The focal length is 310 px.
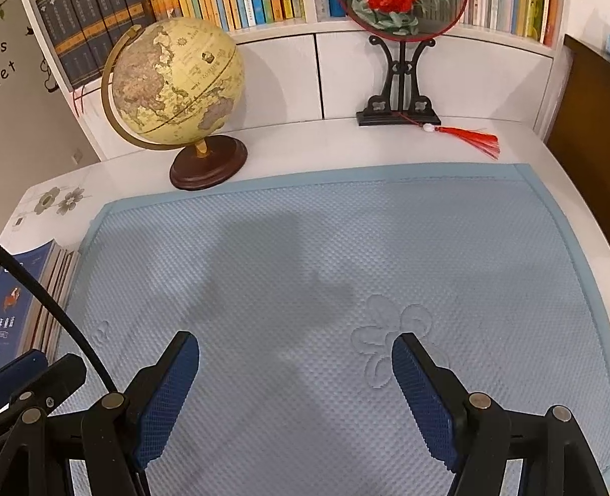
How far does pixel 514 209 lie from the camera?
1.196 ft

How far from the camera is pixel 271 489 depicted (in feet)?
0.676

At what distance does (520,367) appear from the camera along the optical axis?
0.794 ft

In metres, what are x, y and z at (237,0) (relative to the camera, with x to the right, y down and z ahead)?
(-0.105, -0.409, 0.385)

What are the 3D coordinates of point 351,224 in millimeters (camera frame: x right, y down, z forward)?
(56, -28, 374)

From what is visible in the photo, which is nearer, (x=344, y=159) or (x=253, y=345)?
(x=253, y=345)

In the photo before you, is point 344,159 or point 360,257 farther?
point 344,159

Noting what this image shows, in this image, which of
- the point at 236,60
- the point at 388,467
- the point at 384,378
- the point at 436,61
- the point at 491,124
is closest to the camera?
the point at 388,467

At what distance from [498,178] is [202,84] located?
431 millimetres

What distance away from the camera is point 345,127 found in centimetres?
51.8

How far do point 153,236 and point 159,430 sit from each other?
37.6cm

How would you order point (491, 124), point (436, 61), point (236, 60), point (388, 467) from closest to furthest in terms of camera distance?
point (388, 467) → point (236, 60) → point (436, 61) → point (491, 124)

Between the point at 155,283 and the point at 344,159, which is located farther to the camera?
the point at 344,159

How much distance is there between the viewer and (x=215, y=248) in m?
0.373

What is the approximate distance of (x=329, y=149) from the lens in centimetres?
48.1

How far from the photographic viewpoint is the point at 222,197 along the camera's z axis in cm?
43.2

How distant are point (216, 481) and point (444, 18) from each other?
2.112 ft

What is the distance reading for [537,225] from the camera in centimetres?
34.4

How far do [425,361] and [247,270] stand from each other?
0.277 m

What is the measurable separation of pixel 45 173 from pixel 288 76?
172.5 centimetres

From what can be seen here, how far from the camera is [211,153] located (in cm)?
48.0

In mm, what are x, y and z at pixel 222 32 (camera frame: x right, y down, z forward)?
(-102, -279, 322)

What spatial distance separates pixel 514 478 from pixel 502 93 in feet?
2.025
